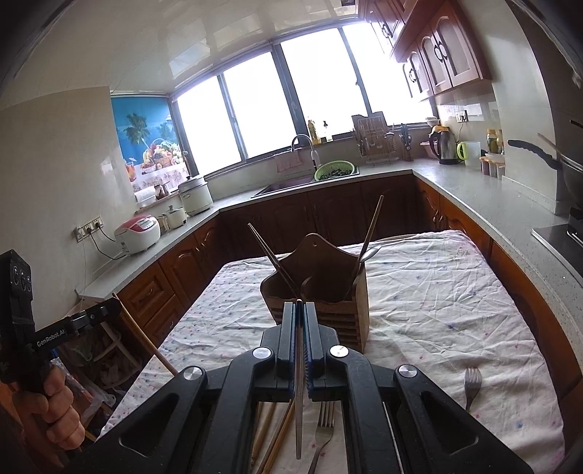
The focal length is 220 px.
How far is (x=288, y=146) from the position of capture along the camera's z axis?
2.030 metres

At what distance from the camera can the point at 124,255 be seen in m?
1.296

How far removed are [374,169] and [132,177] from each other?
201.8 cm

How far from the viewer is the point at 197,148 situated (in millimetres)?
2254

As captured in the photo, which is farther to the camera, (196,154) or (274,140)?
(196,154)

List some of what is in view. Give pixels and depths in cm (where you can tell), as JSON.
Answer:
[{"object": "fork", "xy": [324, 423], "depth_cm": 23.3}, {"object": "white dotted cloth", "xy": [437, 292], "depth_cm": 38.2}, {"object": "brown wooden utensil holder", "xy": [324, 292], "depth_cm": 32.8}, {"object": "thin metal chopstick", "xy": [299, 401]}]

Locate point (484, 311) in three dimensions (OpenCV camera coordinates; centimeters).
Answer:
(33.9, 11.0, 28.9)

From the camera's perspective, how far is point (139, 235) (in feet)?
3.721

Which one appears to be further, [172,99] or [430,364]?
[172,99]

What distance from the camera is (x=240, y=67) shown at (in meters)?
1.723

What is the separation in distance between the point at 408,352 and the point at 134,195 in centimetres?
200.2

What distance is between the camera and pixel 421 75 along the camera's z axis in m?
1.013

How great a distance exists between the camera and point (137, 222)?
1.158 meters

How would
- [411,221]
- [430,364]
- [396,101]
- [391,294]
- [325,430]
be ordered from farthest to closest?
1. [396,101]
2. [411,221]
3. [391,294]
4. [430,364]
5. [325,430]

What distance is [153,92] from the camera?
5.418 feet

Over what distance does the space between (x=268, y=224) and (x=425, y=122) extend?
1.687 metres

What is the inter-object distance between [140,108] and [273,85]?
1.393 m

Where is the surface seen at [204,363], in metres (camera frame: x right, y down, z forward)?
(-0.185, 0.227, 0.383)
